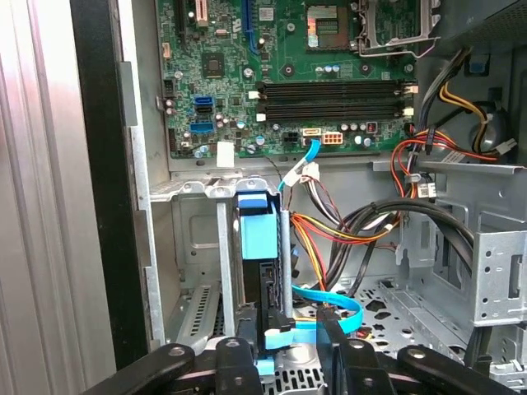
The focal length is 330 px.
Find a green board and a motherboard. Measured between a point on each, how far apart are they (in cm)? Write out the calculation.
Green board: at (281, 20), depth: about 30.8 cm
Motherboard: at (266, 76), depth: about 31.4 cm
Difference in the image plane: about 5.3 cm
Depth difference = 31.4 - 30.8 = 0.6 cm
Total distance = sqrt(difference in the image plane^2 + depth difference^2) = sqrt(5.3^2 + 0.6^2) = 5.3 cm
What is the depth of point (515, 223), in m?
0.208
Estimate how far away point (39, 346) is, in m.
0.361
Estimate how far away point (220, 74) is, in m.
0.311
